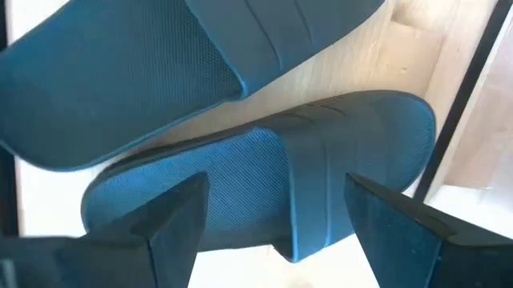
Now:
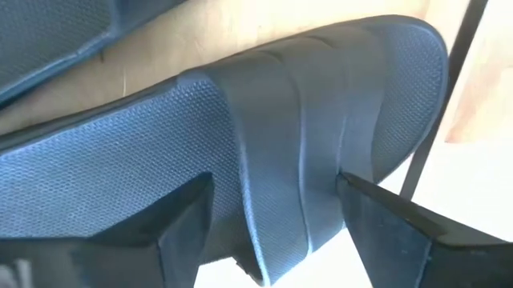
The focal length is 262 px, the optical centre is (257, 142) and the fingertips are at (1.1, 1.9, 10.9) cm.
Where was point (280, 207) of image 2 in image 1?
[313, 214]
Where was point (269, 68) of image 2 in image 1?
[307, 128]
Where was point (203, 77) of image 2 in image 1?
[268, 129]
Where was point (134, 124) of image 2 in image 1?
[224, 151]
